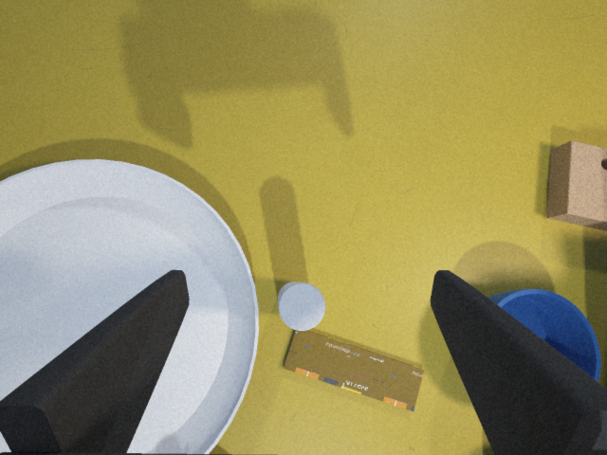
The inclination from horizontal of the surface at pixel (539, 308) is 77 degrees.
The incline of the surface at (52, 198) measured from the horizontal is 31 degrees.
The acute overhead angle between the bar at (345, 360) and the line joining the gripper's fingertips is 18 degrees.
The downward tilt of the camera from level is 80 degrees.
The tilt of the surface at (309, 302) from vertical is 90 degrees.
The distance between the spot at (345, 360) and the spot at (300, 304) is 3 inches.
